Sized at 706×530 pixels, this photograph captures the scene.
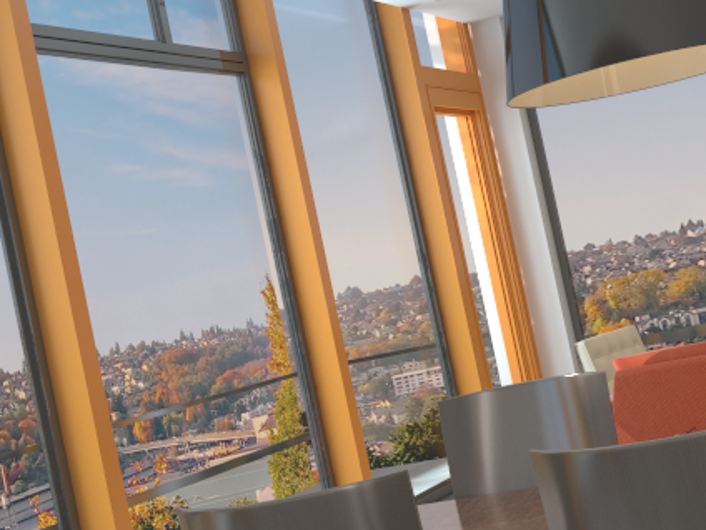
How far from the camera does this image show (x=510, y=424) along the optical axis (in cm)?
397

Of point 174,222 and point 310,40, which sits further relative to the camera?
point 310,40

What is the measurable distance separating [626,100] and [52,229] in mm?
5793

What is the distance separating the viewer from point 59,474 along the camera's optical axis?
5.93 metres

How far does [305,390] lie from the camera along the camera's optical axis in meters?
7.94

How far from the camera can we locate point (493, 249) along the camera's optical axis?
10.7 m

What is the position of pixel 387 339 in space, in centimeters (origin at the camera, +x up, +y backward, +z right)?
(-45, -899, 21)

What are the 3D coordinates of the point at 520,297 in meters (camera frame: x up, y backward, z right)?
(-0.24, -10.73, 1.22)

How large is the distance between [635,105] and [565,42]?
316 inches

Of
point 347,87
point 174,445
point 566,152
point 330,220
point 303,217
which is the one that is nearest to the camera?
point 174,445

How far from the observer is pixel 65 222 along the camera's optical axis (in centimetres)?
601

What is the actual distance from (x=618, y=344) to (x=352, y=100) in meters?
2.31

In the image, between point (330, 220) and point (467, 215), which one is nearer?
point (330, 220)

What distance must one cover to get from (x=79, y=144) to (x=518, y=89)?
3933 millimetres

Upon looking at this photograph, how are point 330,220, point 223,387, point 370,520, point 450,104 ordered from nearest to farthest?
1. point 370,520
2. point 223,387
3. point 330,220
4. point 450,104

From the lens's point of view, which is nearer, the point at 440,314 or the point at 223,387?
the point at 223,387

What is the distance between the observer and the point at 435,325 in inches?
381

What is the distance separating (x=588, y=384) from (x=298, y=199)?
4276 mm

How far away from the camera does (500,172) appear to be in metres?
11.0

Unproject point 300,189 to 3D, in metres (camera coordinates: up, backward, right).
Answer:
(0.41, -7.95, -0.28)

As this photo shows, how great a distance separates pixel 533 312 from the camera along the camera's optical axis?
10858 mm

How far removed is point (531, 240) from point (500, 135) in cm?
81

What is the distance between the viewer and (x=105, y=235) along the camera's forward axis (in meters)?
6.58
